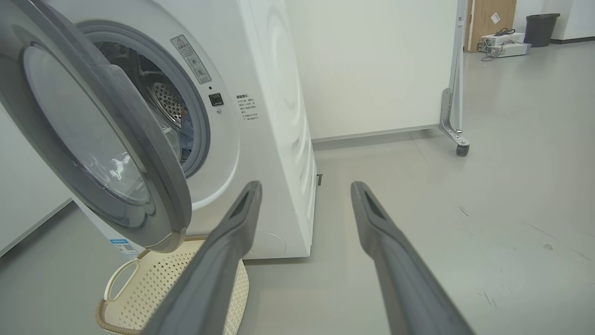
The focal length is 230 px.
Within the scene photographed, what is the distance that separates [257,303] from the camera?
0.552m

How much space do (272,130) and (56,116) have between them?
1.408ft

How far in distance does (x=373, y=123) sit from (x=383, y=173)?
0.824 ft

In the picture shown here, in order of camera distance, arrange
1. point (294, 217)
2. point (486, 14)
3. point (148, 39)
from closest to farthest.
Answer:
1. point (148, 39)
2. point (294, 217)
3. point (486, 14)

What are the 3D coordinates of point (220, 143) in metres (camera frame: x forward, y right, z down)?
(0.447, -0.150, -0.086)

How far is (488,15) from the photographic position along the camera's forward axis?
2019 mm

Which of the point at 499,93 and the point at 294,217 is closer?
the point at 294,217

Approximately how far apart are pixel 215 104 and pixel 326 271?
459 millimetres

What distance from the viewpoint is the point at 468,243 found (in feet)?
1.833

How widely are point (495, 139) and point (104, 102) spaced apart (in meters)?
1.195

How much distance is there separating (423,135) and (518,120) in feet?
1.312

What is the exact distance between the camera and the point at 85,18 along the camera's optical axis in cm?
34.1

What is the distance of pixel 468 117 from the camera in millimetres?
1092

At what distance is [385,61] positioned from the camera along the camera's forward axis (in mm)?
854

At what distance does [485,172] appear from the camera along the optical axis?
751 millimetres

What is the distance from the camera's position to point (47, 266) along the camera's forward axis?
823 millimetres

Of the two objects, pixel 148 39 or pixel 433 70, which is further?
pixel 433 70

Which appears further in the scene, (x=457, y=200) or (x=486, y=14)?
(x=486, y=14)

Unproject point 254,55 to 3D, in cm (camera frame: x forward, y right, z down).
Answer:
(34.9, -6.5, -20.2)

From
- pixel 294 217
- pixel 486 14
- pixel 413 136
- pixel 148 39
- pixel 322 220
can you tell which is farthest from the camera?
pixel 486 14

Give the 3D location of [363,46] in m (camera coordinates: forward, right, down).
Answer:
(0.833, 0.242, -0.517)

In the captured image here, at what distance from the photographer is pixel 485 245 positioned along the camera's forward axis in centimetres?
54.2

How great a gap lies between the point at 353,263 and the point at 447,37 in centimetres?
85.1
